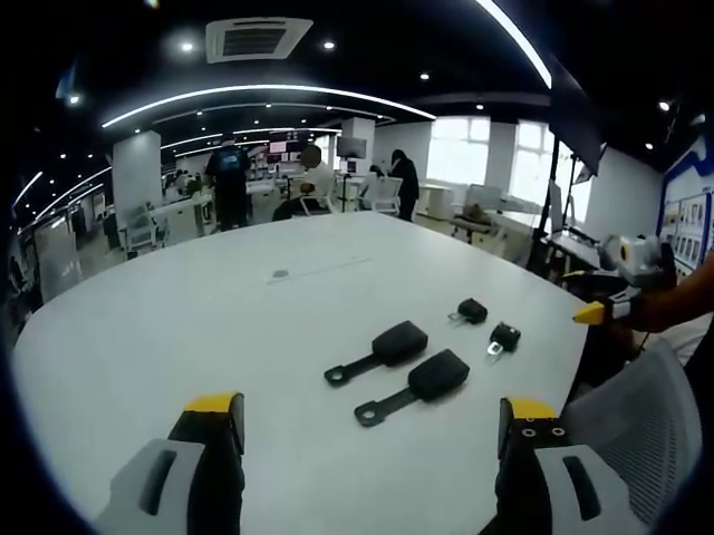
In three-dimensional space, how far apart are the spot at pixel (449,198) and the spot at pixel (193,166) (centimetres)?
~617.3 cm
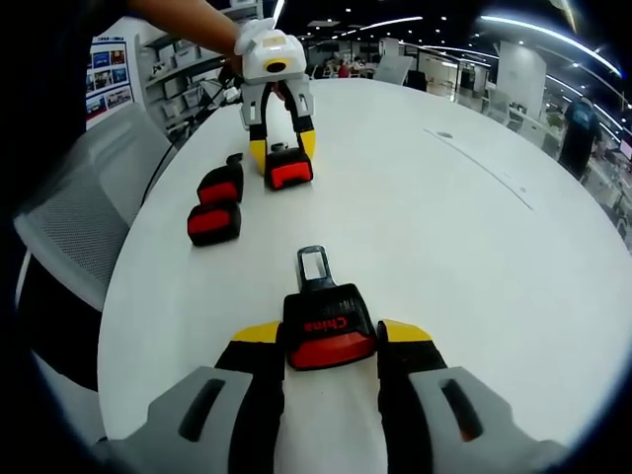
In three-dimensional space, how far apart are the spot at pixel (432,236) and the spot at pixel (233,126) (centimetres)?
~55.6 cm
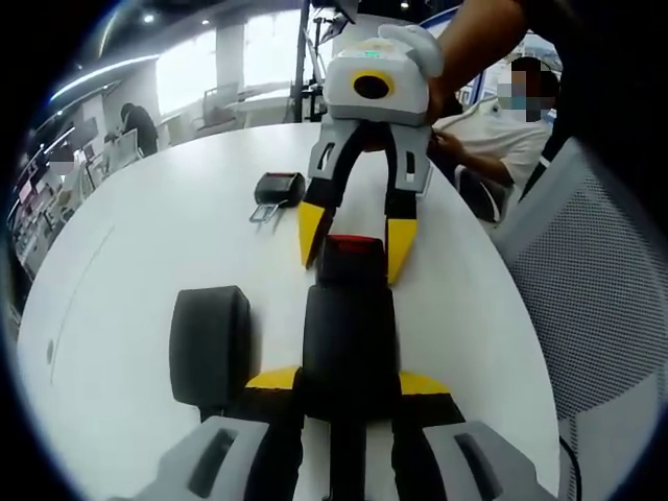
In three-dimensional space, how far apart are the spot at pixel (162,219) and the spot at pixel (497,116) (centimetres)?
~102.3 cm
